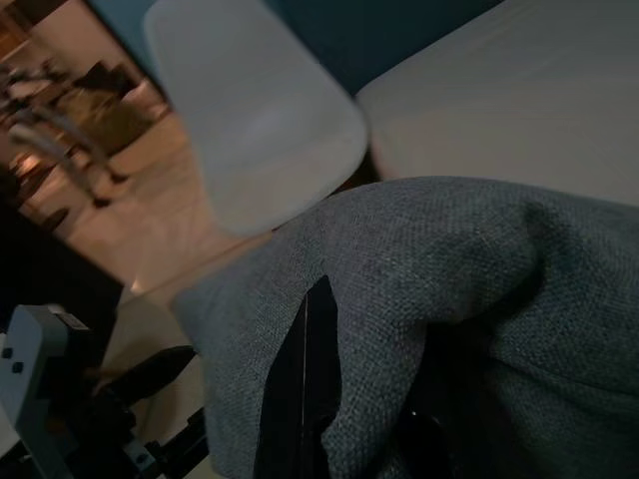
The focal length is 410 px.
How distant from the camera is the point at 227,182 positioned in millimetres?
954

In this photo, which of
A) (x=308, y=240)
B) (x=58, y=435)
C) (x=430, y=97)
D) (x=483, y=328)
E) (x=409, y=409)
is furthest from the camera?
(x=430, y=97)

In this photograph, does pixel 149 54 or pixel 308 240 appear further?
pixel 149 54

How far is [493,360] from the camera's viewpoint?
85 mm

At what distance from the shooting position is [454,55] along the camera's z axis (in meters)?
0.889

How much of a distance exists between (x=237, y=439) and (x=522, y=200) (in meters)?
0.093

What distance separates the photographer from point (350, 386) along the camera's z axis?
2.47 inches

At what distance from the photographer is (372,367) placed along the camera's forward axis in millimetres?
63

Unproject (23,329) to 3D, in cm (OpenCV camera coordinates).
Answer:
(-12.7, 4.0, 17.0)

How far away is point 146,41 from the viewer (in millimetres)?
924

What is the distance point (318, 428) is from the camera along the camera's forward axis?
60 mm

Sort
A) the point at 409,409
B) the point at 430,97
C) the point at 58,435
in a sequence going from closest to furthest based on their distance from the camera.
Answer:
1. the point at 409,409
2. the point at 58,435
3. the point at 430,97

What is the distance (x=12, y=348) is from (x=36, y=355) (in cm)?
1.4

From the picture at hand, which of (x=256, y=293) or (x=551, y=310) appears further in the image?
(x=256, y=293)

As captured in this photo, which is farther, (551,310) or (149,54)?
(149,54)

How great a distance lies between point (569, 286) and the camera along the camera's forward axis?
7.8cm

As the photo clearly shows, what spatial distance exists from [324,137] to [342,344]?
2.901ft

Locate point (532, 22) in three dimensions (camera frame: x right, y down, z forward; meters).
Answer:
(0.439, -0.445, 0.846)

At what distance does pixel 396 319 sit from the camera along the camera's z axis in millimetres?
65

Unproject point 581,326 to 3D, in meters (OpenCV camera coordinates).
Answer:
(0.050, 0.018, 0.077)

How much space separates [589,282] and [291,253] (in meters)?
0.077

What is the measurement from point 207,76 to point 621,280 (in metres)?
0.989
